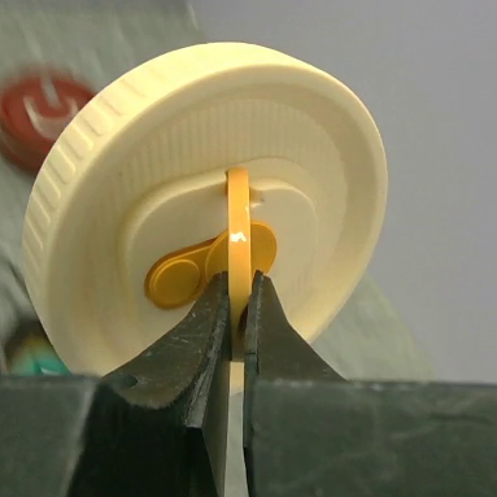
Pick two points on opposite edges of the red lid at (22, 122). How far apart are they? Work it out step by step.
True size: about 11.9 cm
Edges: (1, 151), (61, 71)
Size in pixels = sqrt((61 - 1)^2 + (151 - 71)^2) = 100 px
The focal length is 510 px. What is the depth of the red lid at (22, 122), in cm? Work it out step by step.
Distance from the camera = focal length * true size / size in pixels = 510 * 11.9 / 100 = 60.7 cm
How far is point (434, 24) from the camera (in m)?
0.598
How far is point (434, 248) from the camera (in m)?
0.660
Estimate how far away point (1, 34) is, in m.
0.687
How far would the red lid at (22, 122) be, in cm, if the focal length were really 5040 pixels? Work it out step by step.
Distance from the camera = focal length * true size / size in pixels = 5040 * 11.9 / 100 = 599.8 cm
